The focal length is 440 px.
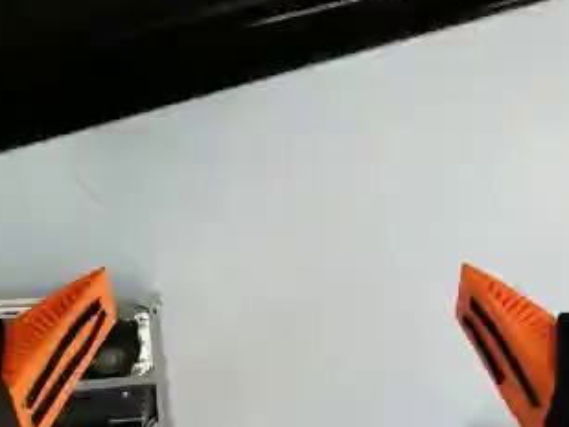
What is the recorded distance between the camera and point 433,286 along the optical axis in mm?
1212

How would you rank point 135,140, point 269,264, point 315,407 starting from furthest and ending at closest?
point 315,407
point 269,264
point 135,140

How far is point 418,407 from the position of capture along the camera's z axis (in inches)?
53.24

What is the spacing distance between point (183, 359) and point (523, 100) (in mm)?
1052

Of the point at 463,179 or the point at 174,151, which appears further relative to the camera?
the point at 463,179

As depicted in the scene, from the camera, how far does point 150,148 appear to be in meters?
0.859

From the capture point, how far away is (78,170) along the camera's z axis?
2.726 ft

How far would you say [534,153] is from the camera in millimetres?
1168

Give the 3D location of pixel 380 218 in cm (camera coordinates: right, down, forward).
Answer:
(23.5, 1.0, 108.4)

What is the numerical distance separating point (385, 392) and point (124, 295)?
2.589ft

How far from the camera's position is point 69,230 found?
2.836ft

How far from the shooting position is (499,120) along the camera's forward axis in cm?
109.8

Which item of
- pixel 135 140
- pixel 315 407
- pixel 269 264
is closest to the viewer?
pixel 135 140

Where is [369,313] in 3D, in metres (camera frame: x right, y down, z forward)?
(0.222, 0.260, 1.173)

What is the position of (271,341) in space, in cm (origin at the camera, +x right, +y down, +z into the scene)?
(-3.2, 31.1, 110.5)

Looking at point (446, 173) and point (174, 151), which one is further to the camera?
point (446, 173)

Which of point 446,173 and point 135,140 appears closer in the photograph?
point 135,140

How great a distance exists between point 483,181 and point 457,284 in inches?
11.70

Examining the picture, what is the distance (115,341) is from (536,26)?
3.896 ft

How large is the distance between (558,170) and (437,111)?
1.497 feet

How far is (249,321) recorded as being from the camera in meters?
1.064

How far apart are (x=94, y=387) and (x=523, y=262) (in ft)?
3.824

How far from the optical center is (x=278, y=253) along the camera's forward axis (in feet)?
3.375
